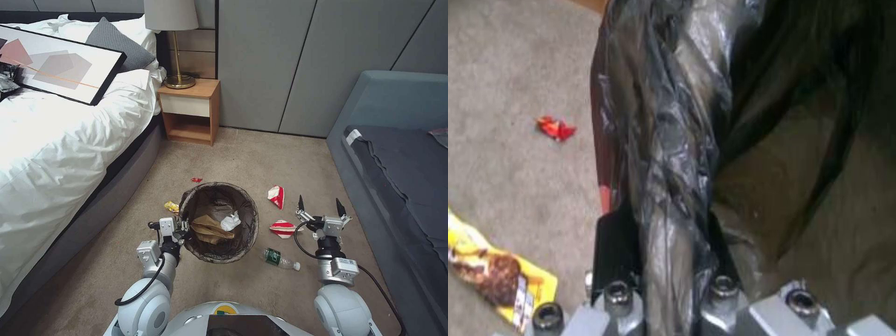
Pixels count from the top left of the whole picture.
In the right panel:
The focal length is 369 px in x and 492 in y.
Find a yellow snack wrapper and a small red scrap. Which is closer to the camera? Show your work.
Yellow snack wrapper: pixel (484, 265), depth ≈ 49.0 cm
Small red scrap: pixel (556, 128), depth ≈ 68.7 cm
Compare the depths: 49.0 < 68.7
Closer to the camera: yellow snack wrapper
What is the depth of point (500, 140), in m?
0.636
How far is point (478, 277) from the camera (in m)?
0.485
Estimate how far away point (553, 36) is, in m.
0.862
